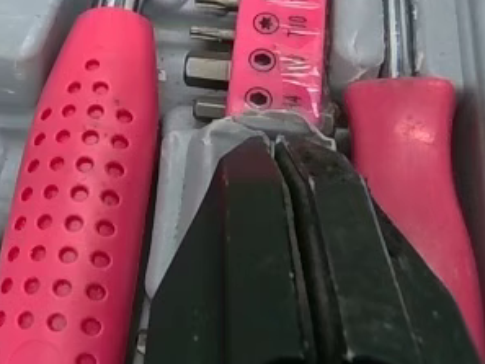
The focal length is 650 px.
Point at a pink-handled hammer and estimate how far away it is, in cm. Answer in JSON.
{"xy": [103, 193], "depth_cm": 9.9}
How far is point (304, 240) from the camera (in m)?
0.07
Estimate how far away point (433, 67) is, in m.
0.12
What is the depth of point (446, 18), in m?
0.12
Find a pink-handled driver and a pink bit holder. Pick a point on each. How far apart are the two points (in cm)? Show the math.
Pink-handled driver: pixel (407, 141), depth: about 10.3 cm
Pink bit holder: pixel (283, 13), depth: about 12.0 cm
Difference in the image plane: about 2.9 cm
Depth difference = 12.0 - 10.3 = 1.7 cm
Distance = sqrt(difference in the image plane^2 + depth difference^2) = sqrt(2.9^2 + 1.7^2) = 3.4 cm
